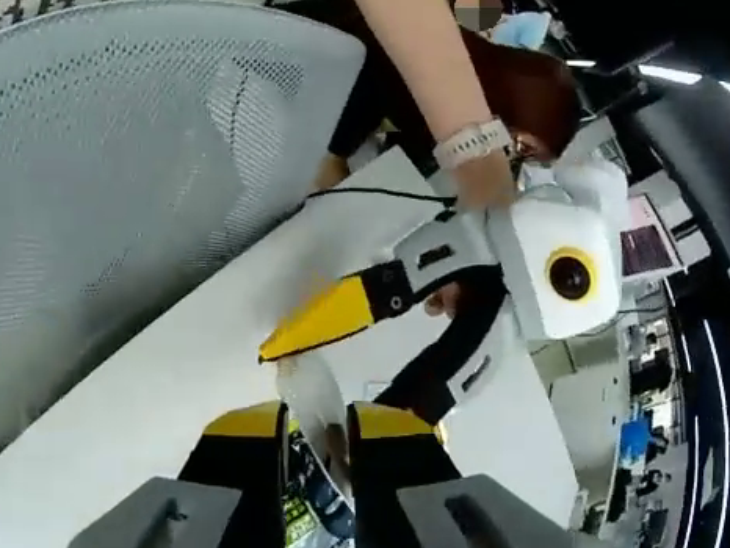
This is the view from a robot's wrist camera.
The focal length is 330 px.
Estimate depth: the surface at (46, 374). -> approx. 154 mm
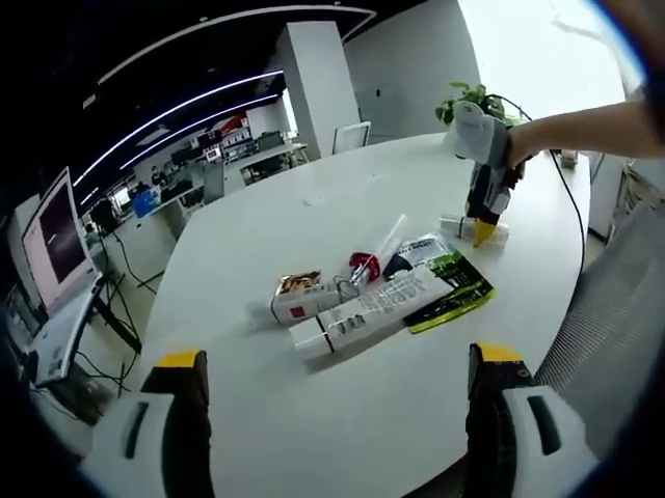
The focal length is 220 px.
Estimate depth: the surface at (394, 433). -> approx. 129 mm
